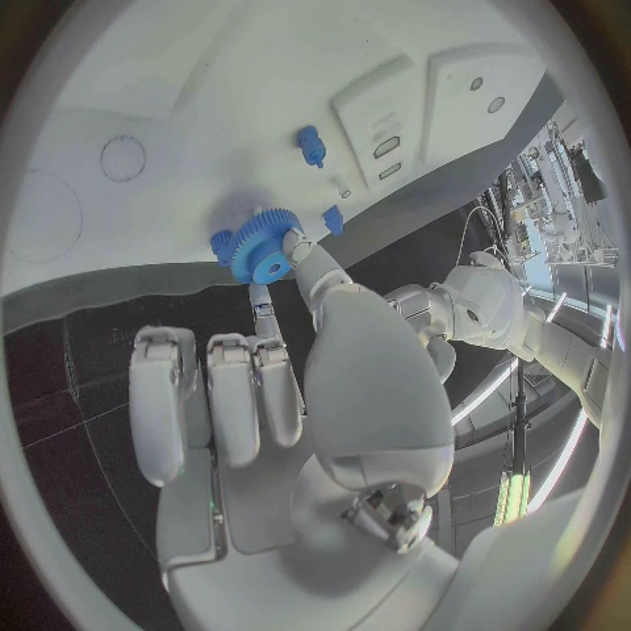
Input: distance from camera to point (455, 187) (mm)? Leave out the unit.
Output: 242
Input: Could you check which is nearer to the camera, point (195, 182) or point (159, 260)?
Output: point (195, 182)
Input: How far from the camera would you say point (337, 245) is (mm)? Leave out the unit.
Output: 344
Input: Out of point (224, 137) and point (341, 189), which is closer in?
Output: point (224, 137)
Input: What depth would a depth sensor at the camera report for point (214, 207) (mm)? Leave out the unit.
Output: 113
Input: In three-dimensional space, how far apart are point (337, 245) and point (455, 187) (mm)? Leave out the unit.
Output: 268
